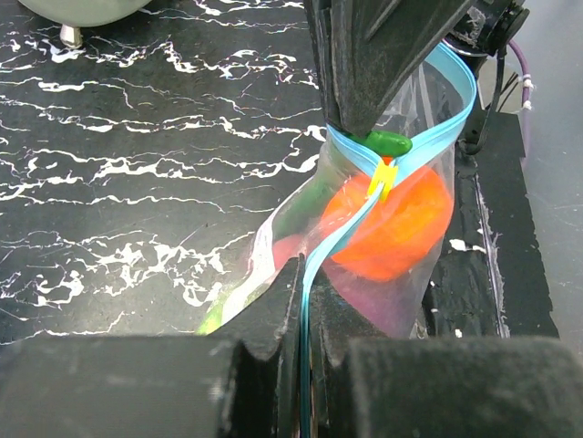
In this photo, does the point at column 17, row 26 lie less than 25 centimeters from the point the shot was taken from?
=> No.
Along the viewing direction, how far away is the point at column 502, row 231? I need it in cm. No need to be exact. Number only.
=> 40
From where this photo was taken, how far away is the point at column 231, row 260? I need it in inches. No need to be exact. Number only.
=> 15
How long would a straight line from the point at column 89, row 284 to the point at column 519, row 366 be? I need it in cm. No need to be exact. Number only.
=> 40
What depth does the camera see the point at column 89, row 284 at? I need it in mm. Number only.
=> 369
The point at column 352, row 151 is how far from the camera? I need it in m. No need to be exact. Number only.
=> 0.16
